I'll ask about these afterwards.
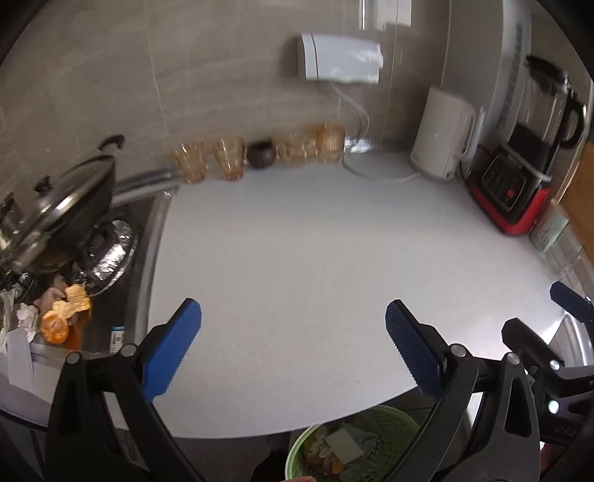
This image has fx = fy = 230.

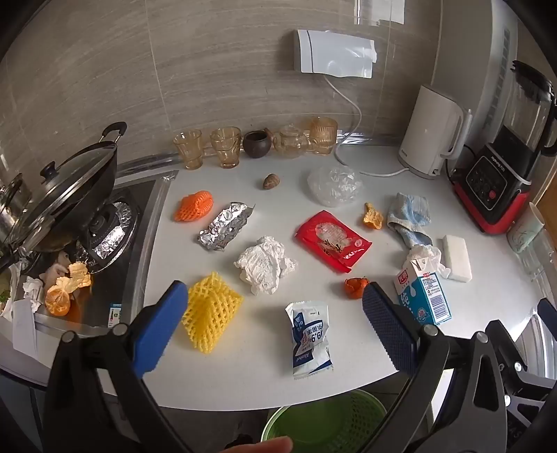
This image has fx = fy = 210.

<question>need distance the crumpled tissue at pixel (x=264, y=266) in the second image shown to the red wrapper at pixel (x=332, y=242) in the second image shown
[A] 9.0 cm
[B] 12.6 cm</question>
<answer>[B]</answer>
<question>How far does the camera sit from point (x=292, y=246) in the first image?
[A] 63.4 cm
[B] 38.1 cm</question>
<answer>[B]</answer>
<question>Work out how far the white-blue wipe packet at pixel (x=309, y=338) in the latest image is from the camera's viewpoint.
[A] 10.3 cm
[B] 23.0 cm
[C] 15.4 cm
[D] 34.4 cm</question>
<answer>[B]</answer>
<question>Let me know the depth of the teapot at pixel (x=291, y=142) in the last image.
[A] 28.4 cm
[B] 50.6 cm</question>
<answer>[B]</answer>
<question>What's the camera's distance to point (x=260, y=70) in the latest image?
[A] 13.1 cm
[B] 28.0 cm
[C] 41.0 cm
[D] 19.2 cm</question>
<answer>[C]</answer>
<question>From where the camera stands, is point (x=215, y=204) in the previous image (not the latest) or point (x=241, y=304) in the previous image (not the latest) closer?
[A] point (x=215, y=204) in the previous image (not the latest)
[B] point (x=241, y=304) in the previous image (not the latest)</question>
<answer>[B]</answer>
